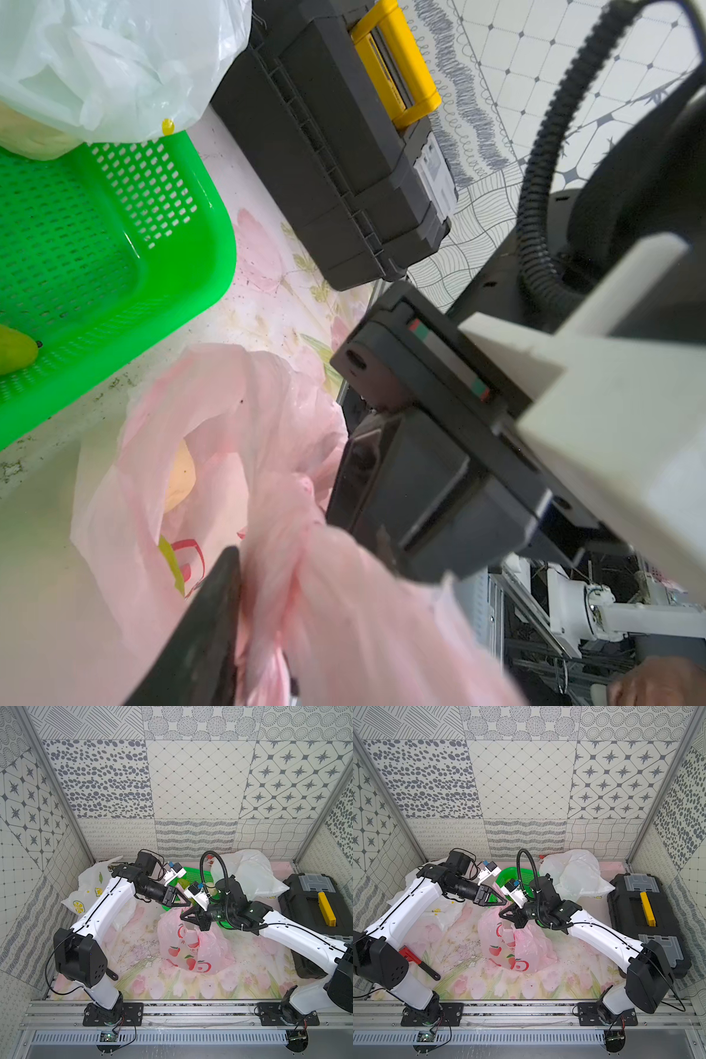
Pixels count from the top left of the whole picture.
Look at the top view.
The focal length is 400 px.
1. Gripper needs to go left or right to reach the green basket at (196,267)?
To reach the green basket at (196,267), the hand has to go left.
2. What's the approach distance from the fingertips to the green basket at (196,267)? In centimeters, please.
Measured along the approach axis, the fingertips are short of the green basket at (196,267) by 27.1 centimeters.
